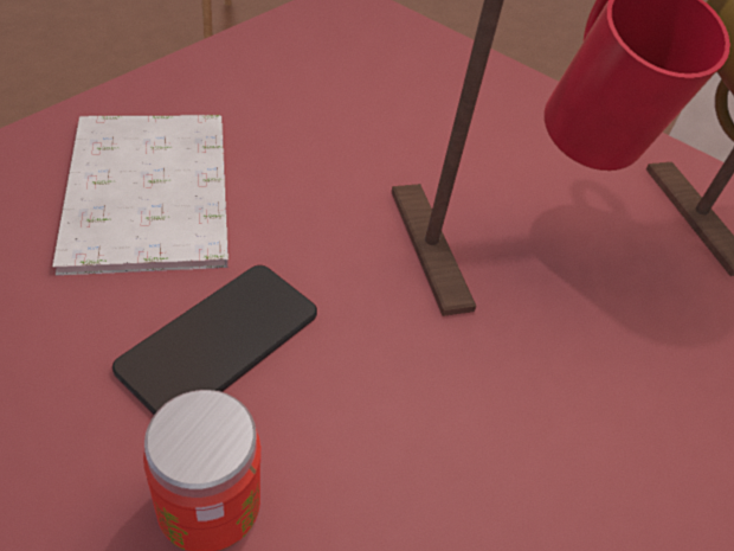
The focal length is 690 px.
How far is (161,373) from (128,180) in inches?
8.69

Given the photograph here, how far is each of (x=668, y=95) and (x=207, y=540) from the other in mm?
416

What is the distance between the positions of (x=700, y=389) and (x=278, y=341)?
0.349 metres

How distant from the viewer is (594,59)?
1.592 feet

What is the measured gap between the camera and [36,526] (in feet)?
1.457

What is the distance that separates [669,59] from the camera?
53.2 centimetres

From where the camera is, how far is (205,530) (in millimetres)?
413

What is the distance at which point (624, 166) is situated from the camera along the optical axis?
1.817 feet

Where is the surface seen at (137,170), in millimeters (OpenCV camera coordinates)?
(-220, -101, 662)

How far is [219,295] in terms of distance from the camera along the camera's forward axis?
22.66 inches

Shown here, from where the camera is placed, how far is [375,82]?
83.0 centimetres

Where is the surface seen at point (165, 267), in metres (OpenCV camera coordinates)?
(-0.174, -0.007, 0.597)

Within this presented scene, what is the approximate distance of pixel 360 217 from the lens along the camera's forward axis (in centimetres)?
67.0

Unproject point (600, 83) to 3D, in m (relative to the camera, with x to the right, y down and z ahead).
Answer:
(0.164, -0.135, 0.488)

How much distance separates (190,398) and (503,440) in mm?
242

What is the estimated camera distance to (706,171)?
785 mm
